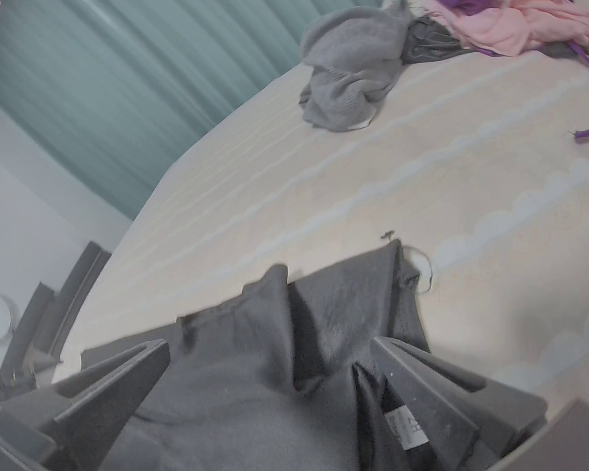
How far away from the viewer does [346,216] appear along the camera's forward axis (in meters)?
0.179

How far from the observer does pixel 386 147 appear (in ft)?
0.654

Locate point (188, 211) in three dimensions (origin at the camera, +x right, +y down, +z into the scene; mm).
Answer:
(-222, -51, 433)

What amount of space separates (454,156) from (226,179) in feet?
1.190

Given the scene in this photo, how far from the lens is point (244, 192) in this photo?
1.043 feet

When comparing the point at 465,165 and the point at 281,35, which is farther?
the point at 281,35

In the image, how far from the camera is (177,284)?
275mm

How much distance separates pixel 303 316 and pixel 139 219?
1.019 metres

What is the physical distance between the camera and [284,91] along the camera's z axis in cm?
62.7

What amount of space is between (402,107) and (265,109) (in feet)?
1.636

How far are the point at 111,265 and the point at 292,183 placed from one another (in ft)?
2.811

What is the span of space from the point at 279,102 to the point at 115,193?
7.332ft

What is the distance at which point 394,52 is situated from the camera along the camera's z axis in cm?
25.2

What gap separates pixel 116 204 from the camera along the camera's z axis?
6.466 feet

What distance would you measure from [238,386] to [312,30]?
0.424 metres

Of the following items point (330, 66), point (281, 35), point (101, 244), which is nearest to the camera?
point (330, 66)

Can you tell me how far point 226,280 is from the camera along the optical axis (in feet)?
0.712

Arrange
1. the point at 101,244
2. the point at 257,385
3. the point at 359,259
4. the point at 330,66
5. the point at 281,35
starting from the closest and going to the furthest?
the point at 257,385, the point at 359,259, the point at 330,66, the point at 281,35, the point at 101,244

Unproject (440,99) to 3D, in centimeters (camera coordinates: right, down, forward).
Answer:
(15.9, -14.1, 19.3)

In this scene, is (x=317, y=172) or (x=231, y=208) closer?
(x=317, y=172)

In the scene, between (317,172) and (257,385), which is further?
(317,172)

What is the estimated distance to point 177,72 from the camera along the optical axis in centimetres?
112.1

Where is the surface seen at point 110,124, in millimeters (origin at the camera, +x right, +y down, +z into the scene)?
(-1474, -924, 1313)
